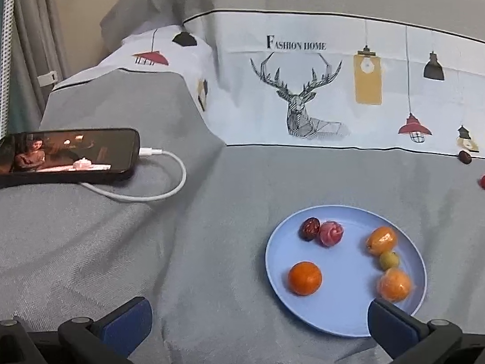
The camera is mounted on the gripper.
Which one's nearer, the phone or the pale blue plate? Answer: the phone
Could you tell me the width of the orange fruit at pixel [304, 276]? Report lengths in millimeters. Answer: 39 mm
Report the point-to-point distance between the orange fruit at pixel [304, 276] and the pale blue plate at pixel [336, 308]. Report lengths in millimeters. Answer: 55 mm
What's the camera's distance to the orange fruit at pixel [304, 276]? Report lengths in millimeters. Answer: 366 mm
